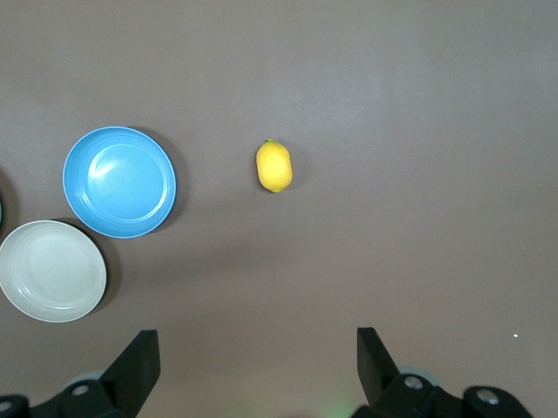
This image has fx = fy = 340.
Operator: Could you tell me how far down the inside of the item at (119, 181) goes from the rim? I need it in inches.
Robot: 0.7 in
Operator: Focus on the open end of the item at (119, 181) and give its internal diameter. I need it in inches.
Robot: 7.2 in
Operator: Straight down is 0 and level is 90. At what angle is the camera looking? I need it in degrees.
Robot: 10 deg
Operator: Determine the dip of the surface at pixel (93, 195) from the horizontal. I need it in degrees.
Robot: 9 deg
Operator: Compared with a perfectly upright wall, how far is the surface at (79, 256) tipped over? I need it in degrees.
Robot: 86 deg
